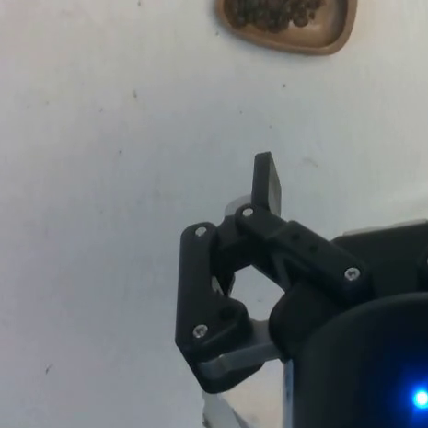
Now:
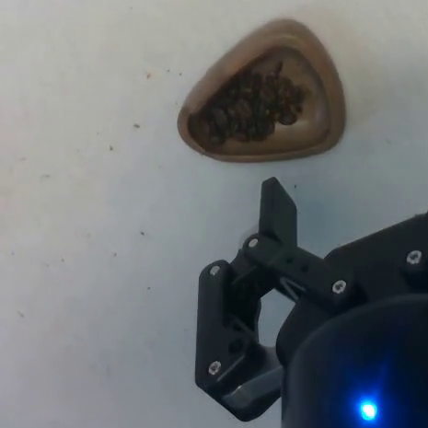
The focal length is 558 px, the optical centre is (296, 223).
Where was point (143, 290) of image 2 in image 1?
[115, 149]
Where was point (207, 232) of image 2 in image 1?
[195, 106]
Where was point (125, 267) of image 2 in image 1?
[107, 122]
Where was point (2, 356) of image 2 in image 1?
out of view
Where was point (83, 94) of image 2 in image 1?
out of view
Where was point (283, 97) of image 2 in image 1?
[305, 0]
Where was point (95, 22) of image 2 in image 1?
out of view
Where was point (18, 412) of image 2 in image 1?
out of view
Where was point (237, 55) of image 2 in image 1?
out of view
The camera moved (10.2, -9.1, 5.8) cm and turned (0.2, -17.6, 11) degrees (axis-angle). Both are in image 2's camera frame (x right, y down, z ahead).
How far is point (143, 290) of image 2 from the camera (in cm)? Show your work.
In image 1: (115, 149)
Lens distortion: small
Corrected for the turn = (115, 149) rotated by (-0.2, 17.6, -11) degrees = (282, 173)
Shift in x = 282 - 143 = 139 px
Pixels from centre = 282 - 296 = -14 px
Depth = (focal length * move right - pixels from centre * move ahead) / shift = (558 * 10.2 - (-14) * 5.8) / 139 = (5691.6 - (-81.2)) / 139 = 5772.8 / 139 = 41.5 cm
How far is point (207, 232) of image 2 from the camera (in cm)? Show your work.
In image 1: (195, 106)
Lens distortion: small
Corrected for the turn = (195, 106) rotated by (-0.2, 17.6, -11) degrees = (347, 114)
Shift in x = 347 - 207 = 140 px
Pixels from centre = 347 - 296 = 51 px
Depth = (focal length * move right - pixels from centre * move ahead) / shift = (558 * 10.2 - 51 * 5.8) / 140 = (5691.6 - 295.8) / 140 = 5395.8 / 140 = 38.5 cm
